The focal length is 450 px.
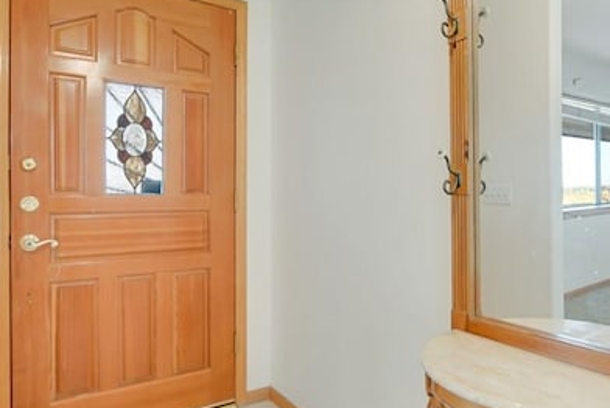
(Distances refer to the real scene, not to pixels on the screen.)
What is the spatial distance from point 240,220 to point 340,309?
33.5 inches

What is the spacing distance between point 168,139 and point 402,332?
60.6 inches

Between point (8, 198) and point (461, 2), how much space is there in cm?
201

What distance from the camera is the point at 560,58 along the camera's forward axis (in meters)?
1.16

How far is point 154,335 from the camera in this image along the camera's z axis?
247 cm

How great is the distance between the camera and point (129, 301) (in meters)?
2.41

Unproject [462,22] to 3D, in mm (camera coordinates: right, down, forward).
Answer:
(491, -561, 1335)

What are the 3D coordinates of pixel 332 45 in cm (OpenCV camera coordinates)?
(14, -73, 210)

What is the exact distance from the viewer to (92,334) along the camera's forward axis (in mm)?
2350

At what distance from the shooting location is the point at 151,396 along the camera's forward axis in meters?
2.45

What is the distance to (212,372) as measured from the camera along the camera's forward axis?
2.59m

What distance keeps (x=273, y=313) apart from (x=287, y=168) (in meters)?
0.85

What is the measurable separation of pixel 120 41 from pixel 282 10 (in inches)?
33.2

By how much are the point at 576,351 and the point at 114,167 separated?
2.12 m

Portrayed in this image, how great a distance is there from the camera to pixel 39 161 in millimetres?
2223

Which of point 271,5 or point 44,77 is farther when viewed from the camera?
point 271,5

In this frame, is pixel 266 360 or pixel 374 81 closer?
pixel 374 81

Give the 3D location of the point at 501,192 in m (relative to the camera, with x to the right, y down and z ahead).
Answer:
(0.60, -0.04, 1.30)

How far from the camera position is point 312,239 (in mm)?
2307

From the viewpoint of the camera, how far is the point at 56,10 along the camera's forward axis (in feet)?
7.35

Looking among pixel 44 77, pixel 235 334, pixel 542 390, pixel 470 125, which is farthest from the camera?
pixel 235 334

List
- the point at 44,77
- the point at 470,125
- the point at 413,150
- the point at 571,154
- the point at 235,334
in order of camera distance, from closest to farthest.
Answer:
the point at 571,154
the point at 470,125
the point at 413,150
the point at 44,77
the point at 235,334

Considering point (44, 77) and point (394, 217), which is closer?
point (394, 217)
